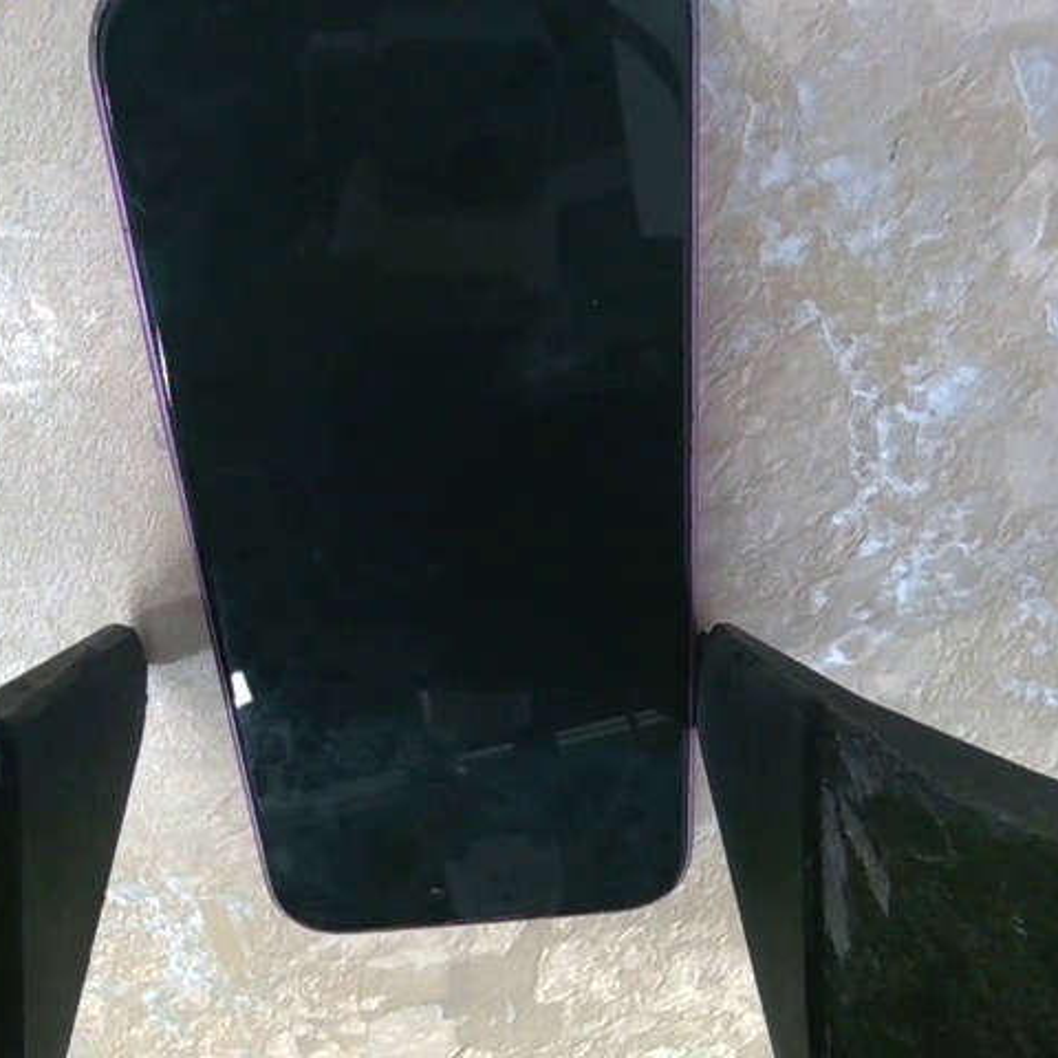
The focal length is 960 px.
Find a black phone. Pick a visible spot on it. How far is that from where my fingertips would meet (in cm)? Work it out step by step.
Where the fingertips would meet: pixel (417, 642), depth ≈ 15.0 cm
Black phone: pixel (406, 186), depth ≈ 11.6 cm
Forward = object depth - fingertip depth = 11.6 - 15.0 = -3.4 cm
Right of the fingertips ≈ -0.1 cm
Down from the fingertips ≈ -5.9 cm
Total distance = √(forward² + right² + down²) = √((-3.4)² + (-0.1)² + (-5.9)²) = 6.8 cm
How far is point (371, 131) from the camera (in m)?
0.114
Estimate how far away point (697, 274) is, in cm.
12.9
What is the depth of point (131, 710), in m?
0.141
